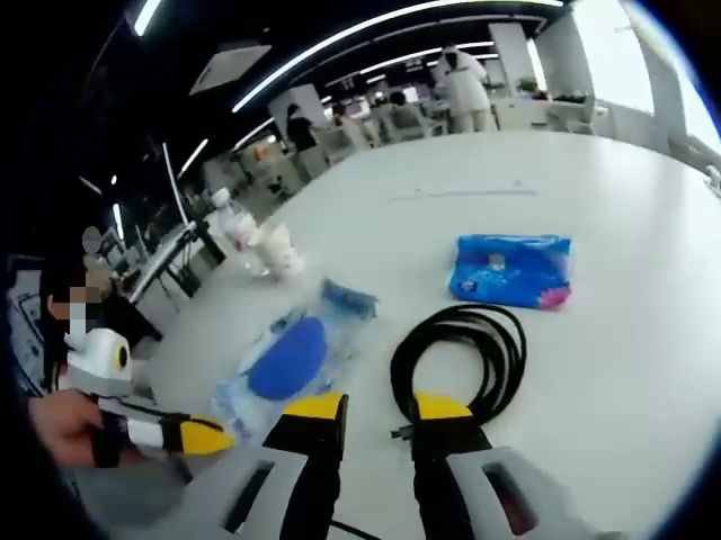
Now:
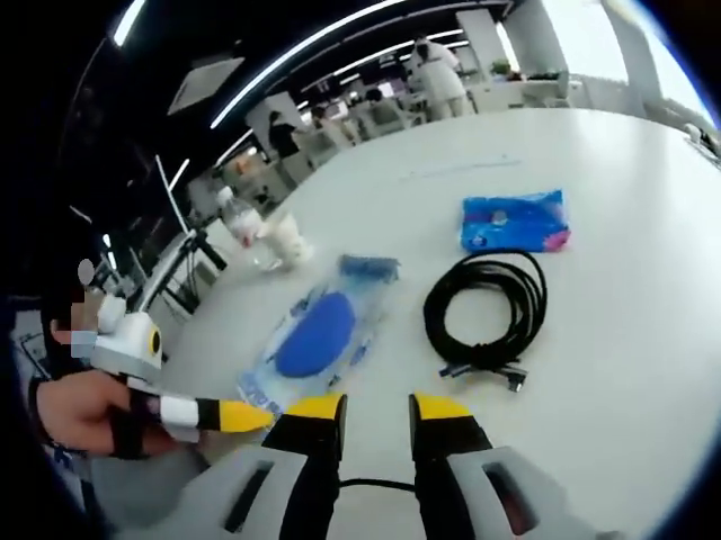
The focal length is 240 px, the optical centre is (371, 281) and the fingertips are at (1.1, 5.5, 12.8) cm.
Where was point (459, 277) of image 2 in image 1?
[434, 329]
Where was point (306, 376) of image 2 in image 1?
[274, 399]
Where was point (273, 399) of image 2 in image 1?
[240, 416]
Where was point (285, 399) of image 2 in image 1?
[253, 417]
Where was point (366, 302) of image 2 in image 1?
[342, 334]
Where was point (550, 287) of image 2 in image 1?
[533, 351]
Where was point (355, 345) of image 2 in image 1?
[320, 381]
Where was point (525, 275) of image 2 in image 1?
[507, 335]
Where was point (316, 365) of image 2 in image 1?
[284, 389]
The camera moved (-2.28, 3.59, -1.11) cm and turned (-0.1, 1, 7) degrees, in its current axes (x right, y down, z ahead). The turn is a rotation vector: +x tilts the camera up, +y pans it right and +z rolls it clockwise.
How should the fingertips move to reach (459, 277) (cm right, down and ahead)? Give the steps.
In image 1: (434, 329)
Lens distortion: small
Without the rotation = (434, 329) rotated by (0.1, -1, -7) degrees = (435, 321)
Shift in y = 321 - 277 = 44 px
Pixels from centre = 321 - 281 = 40 px
Depth = (focal length * move down - pixels from centre * move ahead) / shift = (240 * 3.59 - 40 * (-1.11)) / 44 = (861.6 - (-44.4)) / 44 = 906 / 44 = 20.6 cm
Right of the camera ~ 7.9 cm
Down from the camera ~ -0.4 cm
From the fingertips = (right, down, depth) - fingertips = (7.9, -0.4, 20.6) - (1.1, 5.5, 12.8) = (6.8, -5.9, 7.8) cm
Between the fingers? no
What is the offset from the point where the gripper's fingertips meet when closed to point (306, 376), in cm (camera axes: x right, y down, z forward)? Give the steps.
In image 1: (274, 399)
Lens distortion: too large to triangulate
Depth ~ 21.2 cm
Right of the camera ~ -6.2 cm
Down from the camera ~ 9.1 cm
From the fingertips = (right, down, depth) - fingertips = (-6.2, 9.1, 21.2) - (1.1, 5.5, 12.8) = (-7.3, 3.6, 8.4) cm
Between the fingers? no
